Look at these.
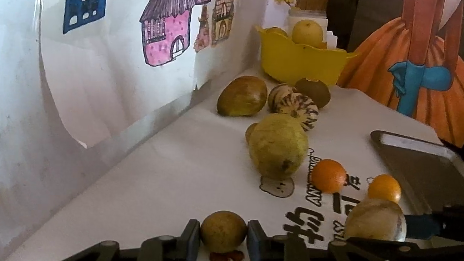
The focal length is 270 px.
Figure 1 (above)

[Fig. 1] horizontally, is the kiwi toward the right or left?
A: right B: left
A
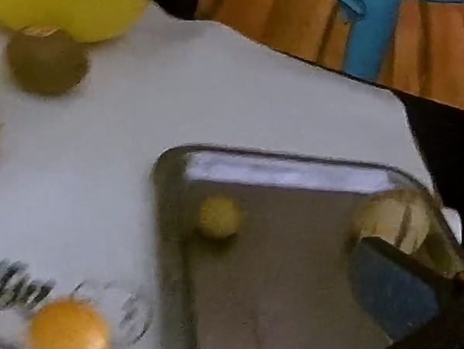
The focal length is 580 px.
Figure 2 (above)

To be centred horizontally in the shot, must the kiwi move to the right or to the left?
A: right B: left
A
